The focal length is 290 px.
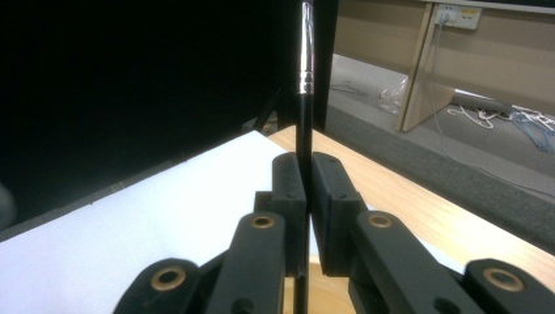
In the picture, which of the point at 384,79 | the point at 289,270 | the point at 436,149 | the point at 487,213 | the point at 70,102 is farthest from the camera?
the point at 384,79

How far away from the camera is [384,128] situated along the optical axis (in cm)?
174.0

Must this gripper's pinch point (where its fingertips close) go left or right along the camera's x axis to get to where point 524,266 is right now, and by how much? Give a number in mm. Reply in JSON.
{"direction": "right", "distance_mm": 238}

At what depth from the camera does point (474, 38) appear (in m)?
1.24

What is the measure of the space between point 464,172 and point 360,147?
1.819ft

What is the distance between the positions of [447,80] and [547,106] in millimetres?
403

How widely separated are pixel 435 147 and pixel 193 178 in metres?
1.57

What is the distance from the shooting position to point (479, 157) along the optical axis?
150.6cm

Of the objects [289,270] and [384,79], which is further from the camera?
[384,79]

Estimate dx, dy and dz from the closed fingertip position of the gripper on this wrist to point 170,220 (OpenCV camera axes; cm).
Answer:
(-12.7, 6.4, 20.3)

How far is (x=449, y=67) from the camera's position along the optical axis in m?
1.38

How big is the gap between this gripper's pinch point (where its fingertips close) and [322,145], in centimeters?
35.4

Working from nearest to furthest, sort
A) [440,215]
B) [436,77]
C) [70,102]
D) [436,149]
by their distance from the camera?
[440,215]
[70,102]
[436,77]
[436,149]

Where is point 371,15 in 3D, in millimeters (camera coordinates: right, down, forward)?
(515, -777, 1550)

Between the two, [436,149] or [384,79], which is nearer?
[436,149]

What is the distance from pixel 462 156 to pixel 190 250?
64.61 inches

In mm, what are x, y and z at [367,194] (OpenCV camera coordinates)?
(117, 49, 368)

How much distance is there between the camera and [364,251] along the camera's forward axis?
65 mm

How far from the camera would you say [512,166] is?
1438 millimetres

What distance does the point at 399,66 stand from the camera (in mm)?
1552

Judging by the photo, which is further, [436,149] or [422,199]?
[436,149]

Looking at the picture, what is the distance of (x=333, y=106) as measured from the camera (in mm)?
2006

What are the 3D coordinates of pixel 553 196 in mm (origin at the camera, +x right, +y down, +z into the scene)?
(1240, 180, 1272)

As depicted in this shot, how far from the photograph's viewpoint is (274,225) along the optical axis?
68 millimetres

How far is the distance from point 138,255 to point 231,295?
0.28 metres

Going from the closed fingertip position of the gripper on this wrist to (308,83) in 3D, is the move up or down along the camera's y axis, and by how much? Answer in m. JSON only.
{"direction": "up", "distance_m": 0.029}

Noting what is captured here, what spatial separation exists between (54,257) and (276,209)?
0.31 metres
